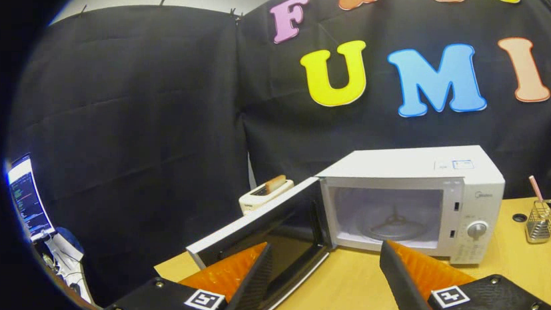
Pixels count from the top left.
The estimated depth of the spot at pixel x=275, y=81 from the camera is 43.0 inches.
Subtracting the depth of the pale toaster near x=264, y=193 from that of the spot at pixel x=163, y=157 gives 9.0 inches.
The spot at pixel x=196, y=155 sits 42.4 inches from the camera.
